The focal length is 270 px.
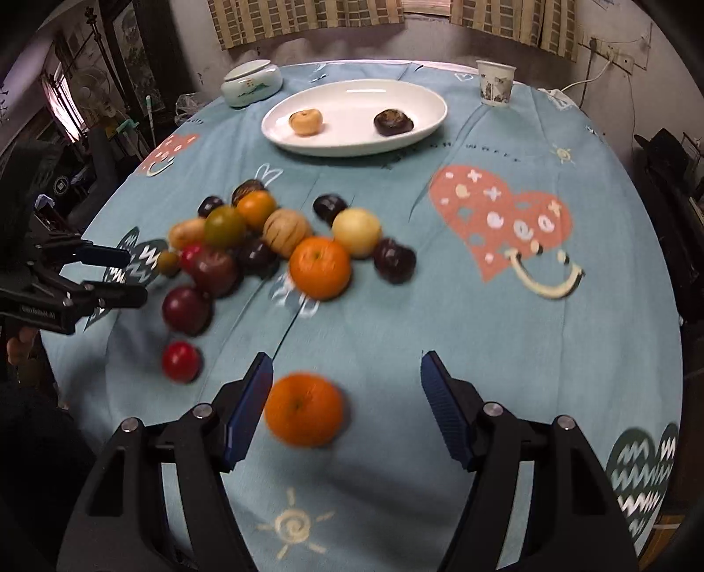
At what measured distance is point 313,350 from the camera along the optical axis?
182mm

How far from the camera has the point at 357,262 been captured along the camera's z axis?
0.214m

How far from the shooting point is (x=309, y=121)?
0.299 m

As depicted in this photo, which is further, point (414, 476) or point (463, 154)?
point (463, 154)

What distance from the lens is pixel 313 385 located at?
0.139 metres

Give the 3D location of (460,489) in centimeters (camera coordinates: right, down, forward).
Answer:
(6.9, 12.3, 12.1)

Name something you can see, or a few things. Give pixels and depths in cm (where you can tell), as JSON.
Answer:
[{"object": "white plate", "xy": [423, 128]}, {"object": "tan fruit", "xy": [305, 122], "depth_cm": 29.9}, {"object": "dark fruit", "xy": [393, 122], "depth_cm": 27.5}, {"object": "lidded ceramic bowl", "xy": [252, 83], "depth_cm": 40.6}, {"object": "loose orange", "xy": [304, 409], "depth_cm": 13.0}, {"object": "small red fruit", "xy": [180, 361], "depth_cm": 16.6}]

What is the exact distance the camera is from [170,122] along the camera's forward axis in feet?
3.791

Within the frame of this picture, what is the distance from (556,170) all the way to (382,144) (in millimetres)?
223

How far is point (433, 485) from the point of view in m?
0.126

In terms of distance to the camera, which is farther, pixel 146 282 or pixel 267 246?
pixel 146 282

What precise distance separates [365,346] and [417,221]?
11.8cm

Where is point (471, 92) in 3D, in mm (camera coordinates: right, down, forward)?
(228, -364, 369)

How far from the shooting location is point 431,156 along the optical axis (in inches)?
10.69

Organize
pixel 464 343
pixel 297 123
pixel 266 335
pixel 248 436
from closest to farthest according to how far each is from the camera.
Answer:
pixel 248 436 → pixel 464 343 → pixel 266 335 → pixel 297 123

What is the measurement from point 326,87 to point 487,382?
47.7cm

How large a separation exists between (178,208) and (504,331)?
0.381 metres

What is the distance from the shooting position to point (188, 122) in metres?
0.459
